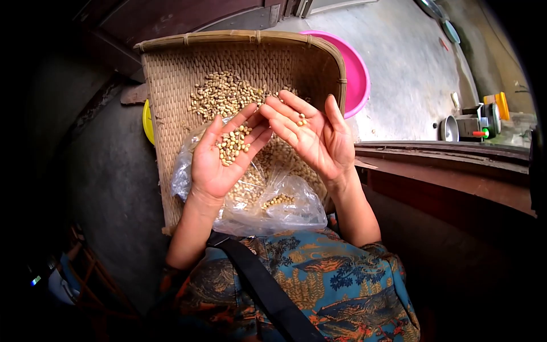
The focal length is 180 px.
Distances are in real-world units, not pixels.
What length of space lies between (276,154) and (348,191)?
0.148m

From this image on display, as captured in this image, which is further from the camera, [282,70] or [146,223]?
[146,223]

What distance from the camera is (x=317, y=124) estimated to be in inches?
9.67

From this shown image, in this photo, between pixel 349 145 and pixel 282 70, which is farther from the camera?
pixel 282 70

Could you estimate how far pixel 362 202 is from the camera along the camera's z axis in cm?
27.9

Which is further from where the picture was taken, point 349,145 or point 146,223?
point 146,223

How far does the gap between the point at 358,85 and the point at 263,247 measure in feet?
2.127

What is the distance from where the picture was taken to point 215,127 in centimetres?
24.0

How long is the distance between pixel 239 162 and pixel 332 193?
0.161 metres

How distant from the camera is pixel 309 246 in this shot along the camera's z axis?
0.210 m

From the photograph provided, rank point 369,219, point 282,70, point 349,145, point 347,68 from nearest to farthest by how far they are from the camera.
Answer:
point 349,145, point 369,219, point 282,70, point 347,68

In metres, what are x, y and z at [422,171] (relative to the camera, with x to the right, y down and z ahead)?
(0.339, 0.003, 0.299)

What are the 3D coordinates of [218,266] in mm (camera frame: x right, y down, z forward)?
(-72, 122, 191)

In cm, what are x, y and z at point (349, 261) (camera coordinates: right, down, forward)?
(9.1, 11.3, 18.3)

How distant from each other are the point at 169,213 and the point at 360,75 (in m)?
0.767

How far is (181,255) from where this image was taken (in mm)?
255

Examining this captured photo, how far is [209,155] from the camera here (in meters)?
0.241

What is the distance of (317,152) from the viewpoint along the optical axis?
0.822 ft

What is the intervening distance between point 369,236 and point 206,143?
334 millimetres

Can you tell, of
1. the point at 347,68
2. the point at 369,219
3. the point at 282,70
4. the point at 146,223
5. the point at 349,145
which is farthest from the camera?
the point at 146,223

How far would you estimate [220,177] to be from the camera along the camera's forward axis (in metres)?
0.255

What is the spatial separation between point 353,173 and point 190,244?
29.7 cm

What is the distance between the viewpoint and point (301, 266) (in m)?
0.190
